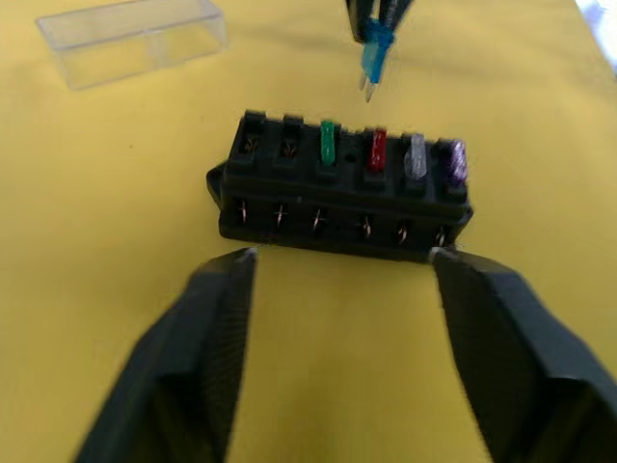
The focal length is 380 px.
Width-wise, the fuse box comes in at 0.05 meters.
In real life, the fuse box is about 0.10 meters long.
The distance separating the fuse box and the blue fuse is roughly 0.05 meters.
